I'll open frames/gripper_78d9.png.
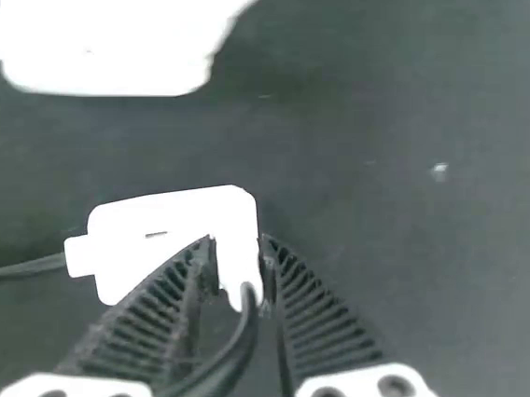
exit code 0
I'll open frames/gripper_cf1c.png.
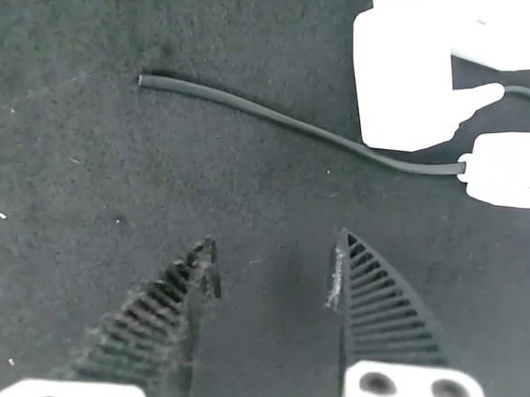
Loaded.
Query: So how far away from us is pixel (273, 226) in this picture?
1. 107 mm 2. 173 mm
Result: 2
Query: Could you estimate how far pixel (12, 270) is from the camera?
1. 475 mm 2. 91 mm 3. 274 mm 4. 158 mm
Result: 4
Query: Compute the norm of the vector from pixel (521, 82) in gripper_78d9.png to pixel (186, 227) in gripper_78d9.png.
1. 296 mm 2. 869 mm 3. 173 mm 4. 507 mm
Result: 3
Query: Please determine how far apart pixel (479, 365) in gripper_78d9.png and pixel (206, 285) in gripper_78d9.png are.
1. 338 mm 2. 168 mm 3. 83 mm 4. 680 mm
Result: 2
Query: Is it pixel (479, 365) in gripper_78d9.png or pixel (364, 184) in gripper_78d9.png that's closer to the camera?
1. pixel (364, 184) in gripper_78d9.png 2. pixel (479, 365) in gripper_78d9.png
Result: 1
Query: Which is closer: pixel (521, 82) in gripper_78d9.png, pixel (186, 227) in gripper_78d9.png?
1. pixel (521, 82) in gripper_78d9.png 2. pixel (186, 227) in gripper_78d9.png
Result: 2
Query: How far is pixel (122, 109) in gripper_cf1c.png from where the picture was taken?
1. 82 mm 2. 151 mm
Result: 2
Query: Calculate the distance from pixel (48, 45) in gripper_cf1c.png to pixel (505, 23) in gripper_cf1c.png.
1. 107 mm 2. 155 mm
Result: 2
